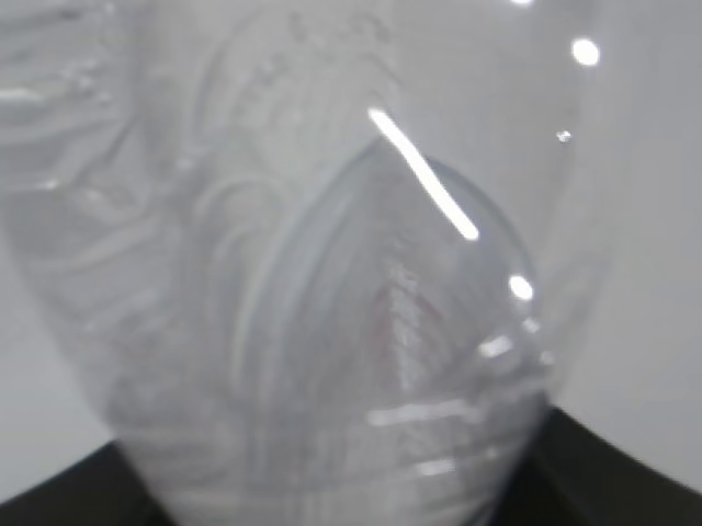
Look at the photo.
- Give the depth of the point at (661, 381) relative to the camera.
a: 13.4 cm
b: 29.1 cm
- b
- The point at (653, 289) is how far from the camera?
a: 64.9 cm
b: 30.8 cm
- b
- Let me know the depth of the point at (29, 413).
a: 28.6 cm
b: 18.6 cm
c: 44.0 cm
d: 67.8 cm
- a
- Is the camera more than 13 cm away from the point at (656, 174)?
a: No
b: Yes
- b
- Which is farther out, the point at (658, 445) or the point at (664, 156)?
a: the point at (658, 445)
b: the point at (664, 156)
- b
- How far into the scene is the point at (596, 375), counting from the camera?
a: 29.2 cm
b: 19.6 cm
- a
